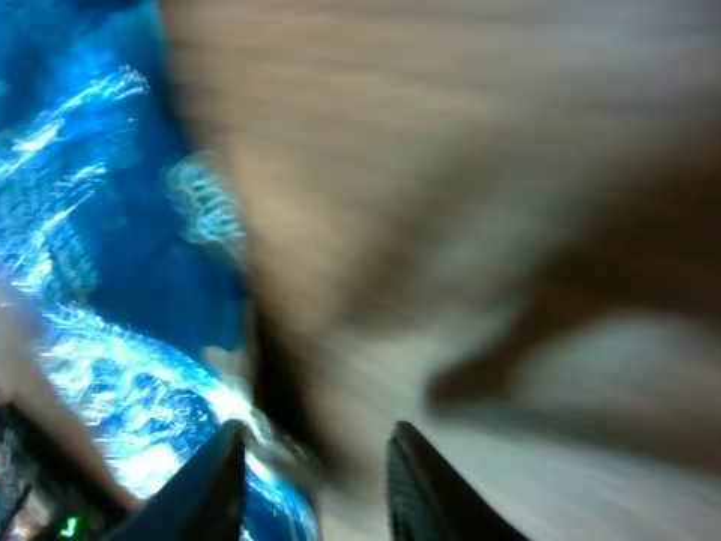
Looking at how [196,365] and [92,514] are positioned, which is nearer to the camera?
[196,365]

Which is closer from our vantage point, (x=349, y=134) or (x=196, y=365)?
(x=349, y=134)

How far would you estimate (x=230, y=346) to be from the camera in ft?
0.37

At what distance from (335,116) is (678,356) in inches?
2.23

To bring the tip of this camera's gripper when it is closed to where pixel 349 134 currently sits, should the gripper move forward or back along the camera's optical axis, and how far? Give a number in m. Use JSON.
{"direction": "back", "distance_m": 0.020}

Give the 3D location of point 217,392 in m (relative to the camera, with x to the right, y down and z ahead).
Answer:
(-0.035, 0.030, 0.116)

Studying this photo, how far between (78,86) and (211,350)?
63 millimetres

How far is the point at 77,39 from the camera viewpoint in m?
0.09

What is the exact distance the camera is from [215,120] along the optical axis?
0.287 ft

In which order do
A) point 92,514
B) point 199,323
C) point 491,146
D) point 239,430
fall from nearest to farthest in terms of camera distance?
point 491,146 → point 239,430 → point 199,323 → point 92,514

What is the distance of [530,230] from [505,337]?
0.02 m

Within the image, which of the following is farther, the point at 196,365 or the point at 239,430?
the point at 196,365

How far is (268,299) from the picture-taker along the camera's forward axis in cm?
10.9

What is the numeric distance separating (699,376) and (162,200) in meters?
0.10

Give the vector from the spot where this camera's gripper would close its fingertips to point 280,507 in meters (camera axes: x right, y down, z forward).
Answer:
(-0.012, 0.027, 0.030)

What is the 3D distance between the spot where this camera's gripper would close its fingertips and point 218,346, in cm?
3.5

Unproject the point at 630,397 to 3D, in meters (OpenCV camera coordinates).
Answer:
(0.038, 0.018, 0.073)

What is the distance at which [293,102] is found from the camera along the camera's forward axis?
76mm

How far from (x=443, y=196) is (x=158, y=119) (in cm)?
5.8

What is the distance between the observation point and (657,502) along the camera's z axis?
0.08 meters

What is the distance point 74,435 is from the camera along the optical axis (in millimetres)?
328

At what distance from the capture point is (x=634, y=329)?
6.8 centimetres

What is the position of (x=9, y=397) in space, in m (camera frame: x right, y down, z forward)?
(-0.314, 0.114, 0.406)

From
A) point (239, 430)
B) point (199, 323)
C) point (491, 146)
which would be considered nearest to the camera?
point (491, 146)

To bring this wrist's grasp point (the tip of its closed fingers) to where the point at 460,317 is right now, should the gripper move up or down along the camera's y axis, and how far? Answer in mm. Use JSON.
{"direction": "up", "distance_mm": 27}

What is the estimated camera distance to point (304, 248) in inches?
3.67
